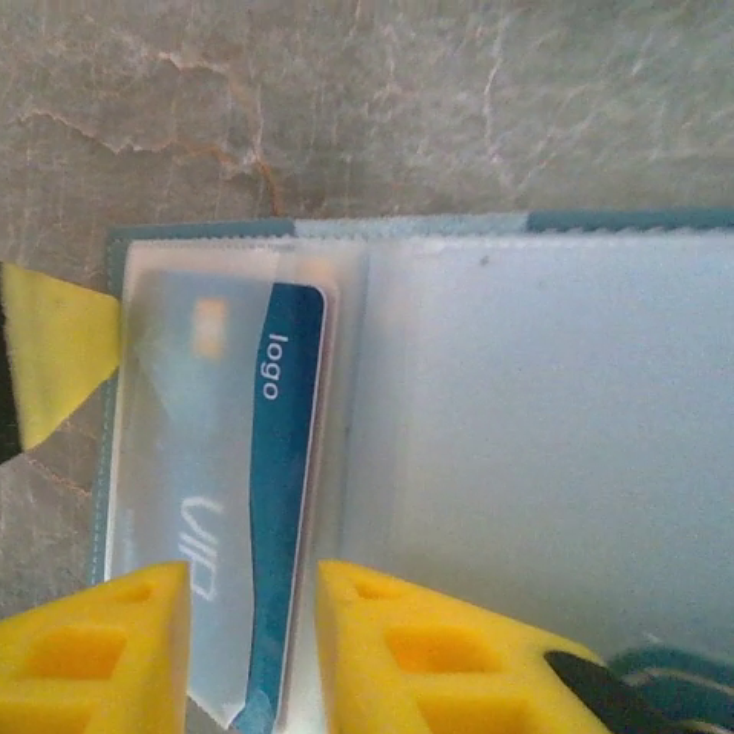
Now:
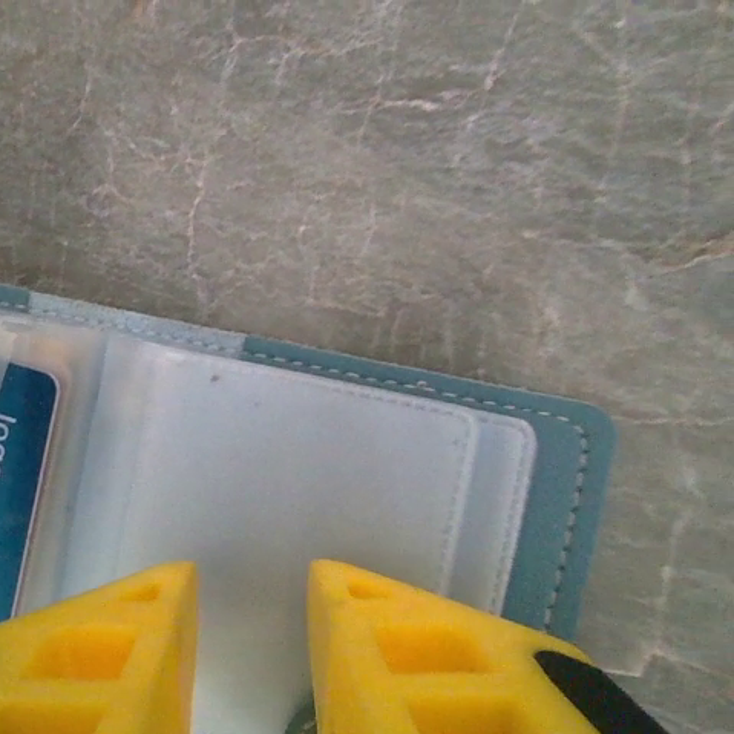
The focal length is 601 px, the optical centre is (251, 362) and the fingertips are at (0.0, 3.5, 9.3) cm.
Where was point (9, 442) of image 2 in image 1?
[284, 360]
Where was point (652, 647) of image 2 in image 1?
out of view
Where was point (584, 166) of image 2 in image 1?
out of view
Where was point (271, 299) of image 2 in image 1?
[599, 164]
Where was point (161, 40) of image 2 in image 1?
out of view
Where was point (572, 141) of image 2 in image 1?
out of view
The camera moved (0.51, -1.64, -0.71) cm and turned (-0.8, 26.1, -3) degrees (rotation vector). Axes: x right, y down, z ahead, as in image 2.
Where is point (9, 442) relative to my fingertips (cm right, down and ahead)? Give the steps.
In image 1: (284, 360)
Lens distortion: small
Without the rotation = (284, 360) rotated by (0.8, -26.1, 3) degrees = (-3, 345)
Shift in y = 345 - 442 = -97 px
Pixels from centre = 345 - 362 = -17 px
Depth = (focal length × move down - pixels from centre × move ahead) / shift = (601 × (-1.64) - (-17) × (-0.71)) / (-97) = (-985.64 - 12.07) / (-97) = -997.71 / (-97) = 10.3 cm
Right of the camera = (x - centre x) × depth / focal length = (9 - 251) × 10.3 / 601 = -4.1 cm
Down from the camera = (y - centre y) × depth / focal length = (442 - 362) × 10.3 / 601 = 1.4 cm
Offset = (right, down, depth) - fingertips = (-4.1, 1.4, 10.3) - (0.0, 3.5, 9.3) = (-4.1, -2.1, 1.0) cm
Between the fingers? no
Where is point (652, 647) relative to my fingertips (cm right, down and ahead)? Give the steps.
In image 1: out of view, so can't triangulate
Depth ≈ 8.9 cm
Right of the camera = (x - centre x) × depth / focal length = (652 - 251) × 8.9 / 601 = 5.9 cm
Down from the camera = (y - centre y) × depth / focal length = (647 - 362) × 8.9 / 601 = 4.2 cm
Offset = (right, down, depth) - fingertips = (5.9, 4.2, 8.9) - (0.0, 3.5, 9.3) = (5.9, 0.7, -0.4) cm
Between the fingers? no
